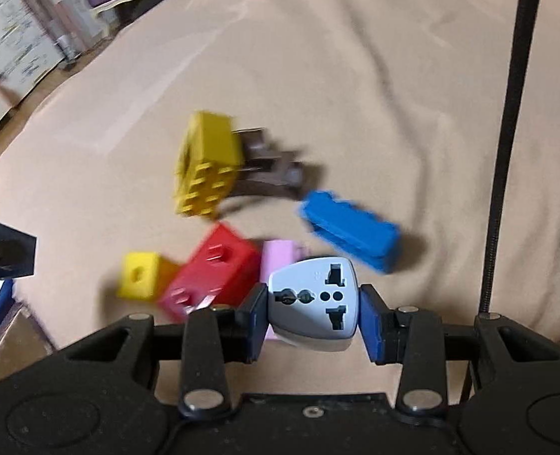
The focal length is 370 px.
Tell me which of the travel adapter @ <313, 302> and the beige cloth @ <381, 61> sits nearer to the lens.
the travel adapter
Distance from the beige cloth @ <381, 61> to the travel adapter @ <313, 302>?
approximately 28.4 cm
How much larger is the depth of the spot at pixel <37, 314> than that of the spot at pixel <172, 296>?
approximately 14.6 cm
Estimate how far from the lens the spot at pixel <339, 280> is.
approximately 13.4 cm
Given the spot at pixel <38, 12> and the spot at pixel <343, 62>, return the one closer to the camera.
the spot at pixel <343, 62>
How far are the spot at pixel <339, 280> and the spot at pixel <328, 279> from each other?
approximately 0.4 cm
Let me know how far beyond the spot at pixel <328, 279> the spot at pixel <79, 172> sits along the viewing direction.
approximately 31.9 cm
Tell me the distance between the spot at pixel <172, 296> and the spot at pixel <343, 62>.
approximately 26.8 cm
